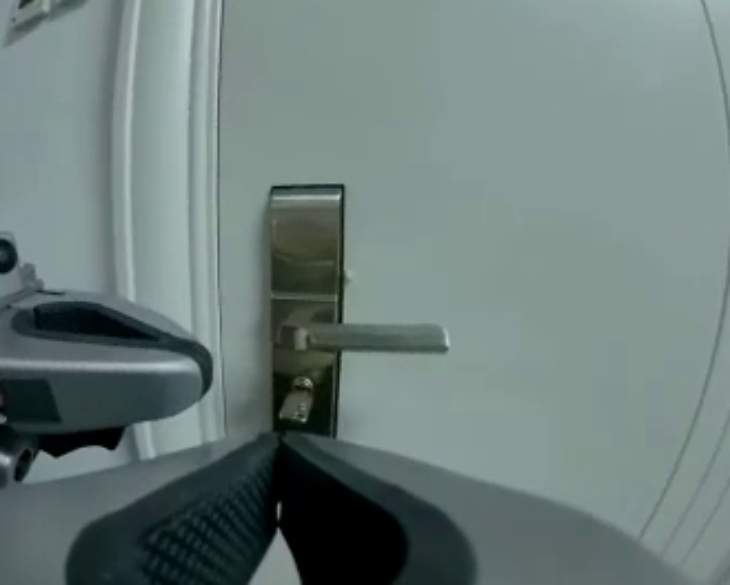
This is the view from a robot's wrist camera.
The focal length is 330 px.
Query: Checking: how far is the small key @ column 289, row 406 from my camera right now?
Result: 334 mm or so.
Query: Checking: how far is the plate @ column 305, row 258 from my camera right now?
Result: 310 mm or so.
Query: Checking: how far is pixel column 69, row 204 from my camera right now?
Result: 304 mm or so.
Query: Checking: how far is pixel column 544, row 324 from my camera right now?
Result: 328 mm or so.
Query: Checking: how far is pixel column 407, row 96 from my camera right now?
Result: 289 mm or so.
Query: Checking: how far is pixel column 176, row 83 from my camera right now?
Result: 269 mm or so.
